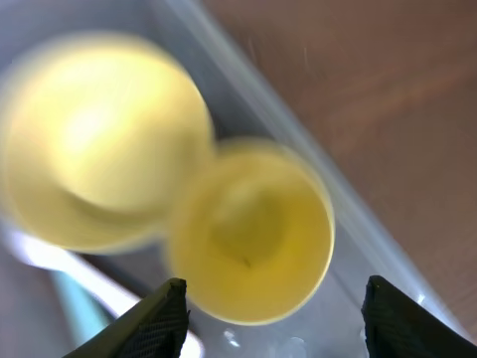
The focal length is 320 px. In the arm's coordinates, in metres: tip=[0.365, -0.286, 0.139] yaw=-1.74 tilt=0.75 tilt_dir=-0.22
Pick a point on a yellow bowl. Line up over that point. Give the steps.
Yellow bowl: at (251, 239)
Going straight down, the gripper lands at: (259, 286)
Gap right in the image ≈ -0.005 m
Gap up in the image ≈ 0.030 m
Image right, in the arm's axes = (cos(yaw), sin(yaw)) = (cos(-1.74), sin(-1.74)) = (-0.168, -0.986)
Image up, in the arm's axes = (-sin(yaw), cos(yaw)) = (0.986, -0.168)
Move = gap right × image right + gap up × image up = -0.005 × (-0.168, -0.986) + 0.030 × (0.986, -0.168) = (0.030, 0.000) m
Target = tip + move = (0.365, -0.286) + (0.030, 0.000) = (0.395, -0.286) m
Length of the move = √(0.030² + 0.000²) = 0.030 m
Lined up before the move (within 0.02 m)? 0.030 ≥ 0.02, so no
